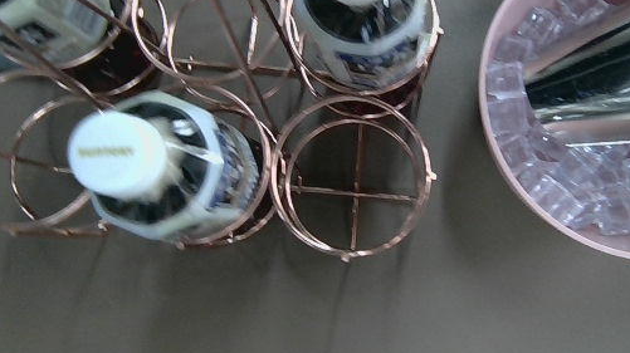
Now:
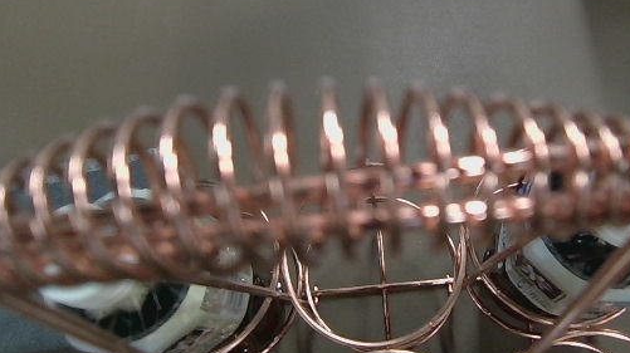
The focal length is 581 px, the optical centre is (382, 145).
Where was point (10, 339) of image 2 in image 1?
out of view
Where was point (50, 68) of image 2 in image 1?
out of view
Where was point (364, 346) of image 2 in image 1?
[189, 82]
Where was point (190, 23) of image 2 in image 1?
out of view
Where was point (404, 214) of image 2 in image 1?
moved
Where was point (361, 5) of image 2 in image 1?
out of view
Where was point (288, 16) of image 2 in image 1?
out of view
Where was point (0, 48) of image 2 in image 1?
out of view
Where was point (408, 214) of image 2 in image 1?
moved
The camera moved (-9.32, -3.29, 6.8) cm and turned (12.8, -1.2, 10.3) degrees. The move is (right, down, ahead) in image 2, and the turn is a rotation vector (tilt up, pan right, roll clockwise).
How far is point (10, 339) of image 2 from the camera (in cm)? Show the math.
Same point in image 1: out of view, so can't triangulate
Estimated depth ≈ 35.8 cm
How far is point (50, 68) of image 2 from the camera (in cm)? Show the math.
Same point in image 1: out of view, so can't triangulate
Estimated depth ≈ 44.8 cm
